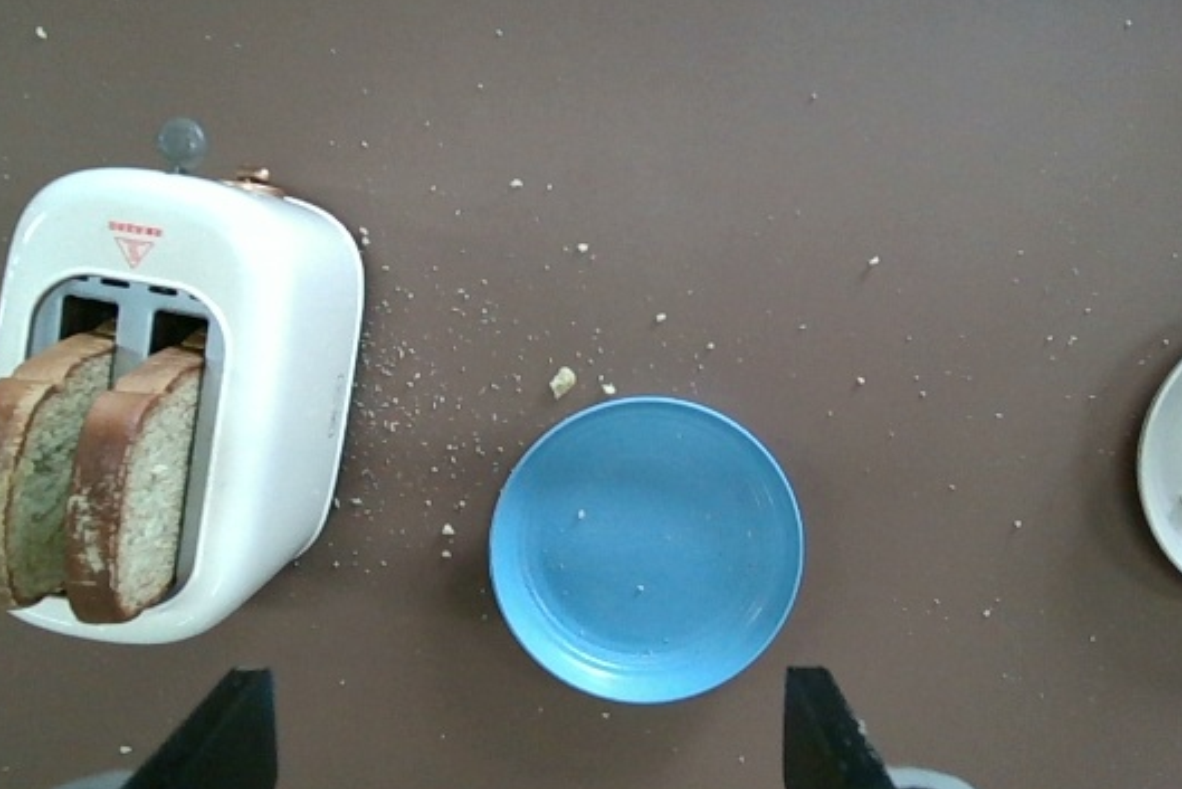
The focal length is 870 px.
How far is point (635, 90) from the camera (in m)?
0.541
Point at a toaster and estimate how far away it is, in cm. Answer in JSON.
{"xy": [168, 258], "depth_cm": 38.5}
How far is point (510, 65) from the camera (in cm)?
53.8
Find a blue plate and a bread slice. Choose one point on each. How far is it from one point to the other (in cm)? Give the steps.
Blue plate: pixel (646, 537), depth ≈ 56.0 cm
Bread slice: pixel (30, 416), depth ≈ 33.0 cm
Offset in the image plane ≈ 26.9 cm
Depth offset = 56.0 - 33.0 = 23.0 cm
Total distance = √(offset in the image plane² + depth offset²) = √(26.9² + 23.0²) = 35.4 cm
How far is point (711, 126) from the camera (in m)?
0.544
